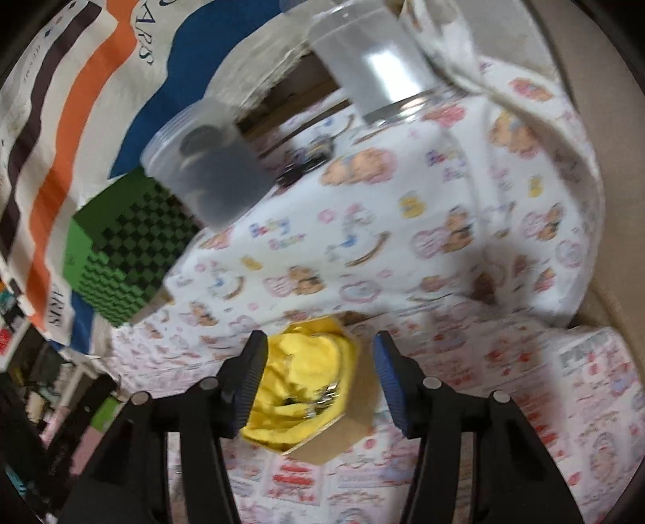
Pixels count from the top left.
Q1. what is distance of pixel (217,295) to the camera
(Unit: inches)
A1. 9.1

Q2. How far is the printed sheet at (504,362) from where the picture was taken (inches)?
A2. 5.2

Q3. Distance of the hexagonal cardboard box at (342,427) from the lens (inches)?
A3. 5.2

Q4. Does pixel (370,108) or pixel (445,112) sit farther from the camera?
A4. pixel (370,108)

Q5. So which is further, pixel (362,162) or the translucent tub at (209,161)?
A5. translucent tub at (209,161)

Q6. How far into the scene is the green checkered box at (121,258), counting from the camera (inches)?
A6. 7.7

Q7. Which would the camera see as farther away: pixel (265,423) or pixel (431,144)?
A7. pixel (265,423)

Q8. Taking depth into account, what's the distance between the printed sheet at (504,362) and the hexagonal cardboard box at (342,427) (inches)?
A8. 4.8

